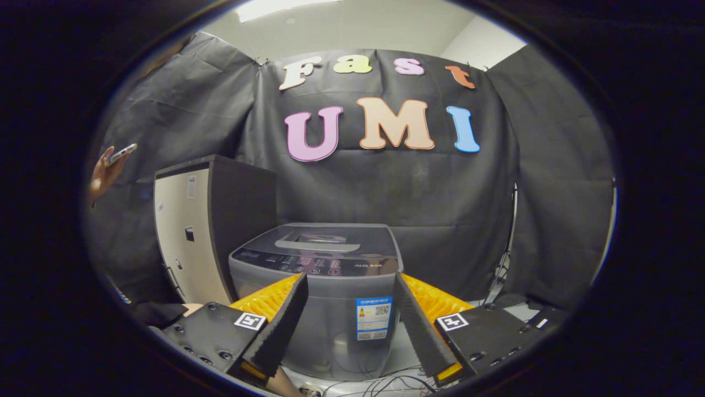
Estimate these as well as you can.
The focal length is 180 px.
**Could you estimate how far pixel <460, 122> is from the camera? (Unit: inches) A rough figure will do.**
28 inches

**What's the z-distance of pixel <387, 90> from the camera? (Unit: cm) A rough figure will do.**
71 centimeters

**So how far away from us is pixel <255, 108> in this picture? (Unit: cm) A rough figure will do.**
75 centimeters

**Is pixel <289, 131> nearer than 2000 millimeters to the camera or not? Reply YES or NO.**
YES

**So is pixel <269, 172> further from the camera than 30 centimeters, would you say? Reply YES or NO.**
YES

